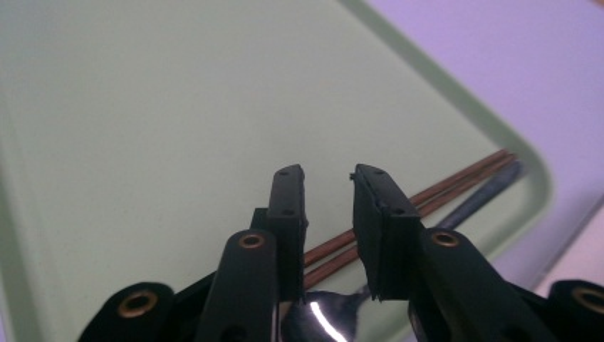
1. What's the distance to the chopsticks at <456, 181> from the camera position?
177mm
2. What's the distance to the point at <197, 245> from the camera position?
154mm
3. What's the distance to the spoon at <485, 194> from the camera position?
177mm
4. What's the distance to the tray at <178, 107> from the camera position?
195mm
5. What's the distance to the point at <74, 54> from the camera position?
211mm
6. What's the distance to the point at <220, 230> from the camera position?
159mm
